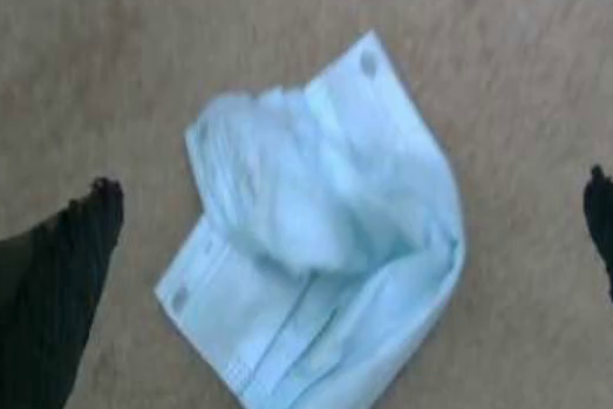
What's the range from the camera to the crumpled pale-blue tissue located at 322,251 (cm)? Digits only.
Answer: 19.3
I'm curious how wide the crumpled pale-blue tissue located at 322,251 is. [cm] Digits only.
Answer: 10.5
